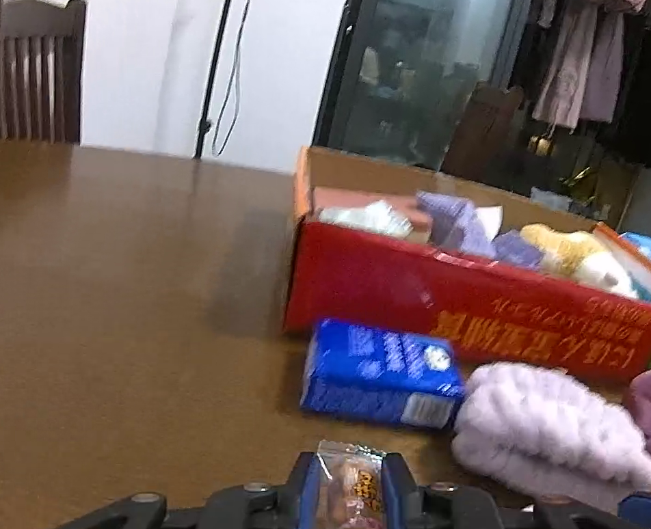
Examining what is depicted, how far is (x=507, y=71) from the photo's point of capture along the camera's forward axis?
71.64 inches

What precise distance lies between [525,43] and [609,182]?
1236 millimetres

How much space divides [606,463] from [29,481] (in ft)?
0.769

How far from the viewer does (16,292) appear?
26.9 cm

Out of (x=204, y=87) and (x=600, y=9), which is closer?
(x=204, y=87)

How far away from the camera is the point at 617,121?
2.846 metres

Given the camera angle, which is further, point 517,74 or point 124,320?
point 517,74

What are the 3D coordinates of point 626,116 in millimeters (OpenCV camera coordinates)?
(1914, -1035, 2822)

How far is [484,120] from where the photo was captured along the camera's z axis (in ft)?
5.149

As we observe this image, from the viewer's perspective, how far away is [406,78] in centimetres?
189.0

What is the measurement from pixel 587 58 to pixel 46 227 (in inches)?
124.17

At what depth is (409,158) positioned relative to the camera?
6.717 ft

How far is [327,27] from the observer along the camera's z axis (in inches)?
66.34

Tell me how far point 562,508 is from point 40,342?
244 mm

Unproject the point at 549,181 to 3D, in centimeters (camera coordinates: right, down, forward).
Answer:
(161.3, -64.9, 346.5)

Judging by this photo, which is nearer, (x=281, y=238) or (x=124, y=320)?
(x=124, y=320)

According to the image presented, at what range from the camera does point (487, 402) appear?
200mm
